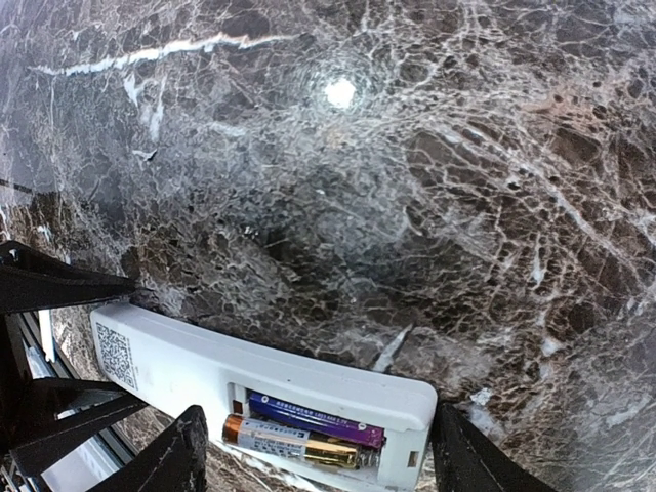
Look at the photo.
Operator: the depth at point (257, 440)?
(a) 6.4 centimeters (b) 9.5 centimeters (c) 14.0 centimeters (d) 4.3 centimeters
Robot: (b)
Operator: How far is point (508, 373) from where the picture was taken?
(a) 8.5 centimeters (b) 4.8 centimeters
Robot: (a)
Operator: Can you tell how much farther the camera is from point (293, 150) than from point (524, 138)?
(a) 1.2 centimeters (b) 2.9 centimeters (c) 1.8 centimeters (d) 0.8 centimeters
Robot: (b)
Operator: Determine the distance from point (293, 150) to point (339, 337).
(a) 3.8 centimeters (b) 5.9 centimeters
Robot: (b)
